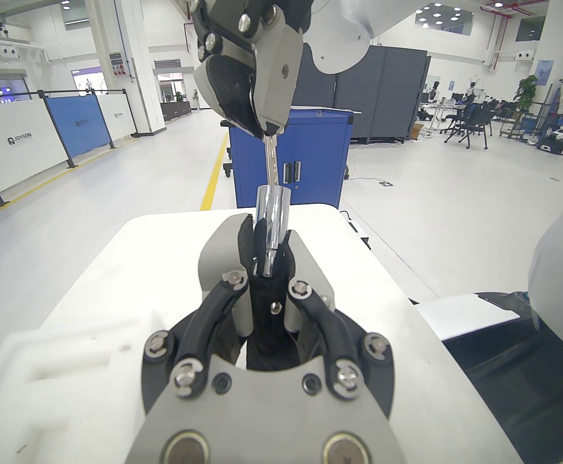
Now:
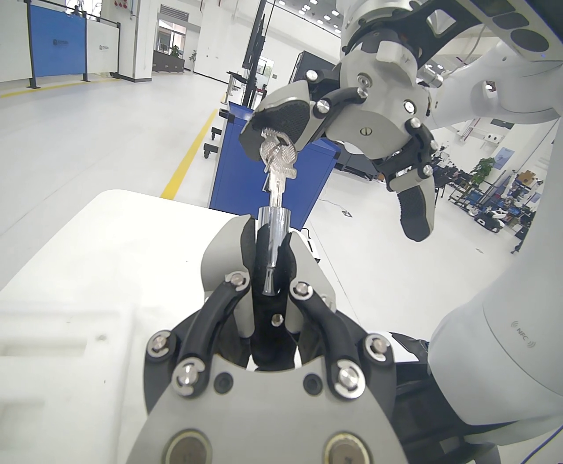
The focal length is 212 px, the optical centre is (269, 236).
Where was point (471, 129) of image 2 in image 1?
[497, 54]
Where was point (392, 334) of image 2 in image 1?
[478, 294]
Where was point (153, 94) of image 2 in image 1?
[170, 139]
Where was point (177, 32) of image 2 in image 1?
[176, 79]
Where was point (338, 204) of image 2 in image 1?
[373, 177]
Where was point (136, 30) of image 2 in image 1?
[140, 89]
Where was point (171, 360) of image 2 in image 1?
on the gripper
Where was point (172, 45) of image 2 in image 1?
[175, 92]
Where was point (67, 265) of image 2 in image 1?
[98, 290]
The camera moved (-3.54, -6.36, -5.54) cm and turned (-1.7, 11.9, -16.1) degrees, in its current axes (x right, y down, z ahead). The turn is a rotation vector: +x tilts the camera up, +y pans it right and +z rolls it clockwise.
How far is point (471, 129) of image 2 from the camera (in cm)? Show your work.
In image 1: (497, 54)
Lens distortion: too large to triangulate
Depth by eye ≈ 572.8 cm
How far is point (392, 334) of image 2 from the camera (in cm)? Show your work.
In image 1: (478, 294)
Lens distortion: too large to triangulate
Depth by eye ≈ 83.5 cm
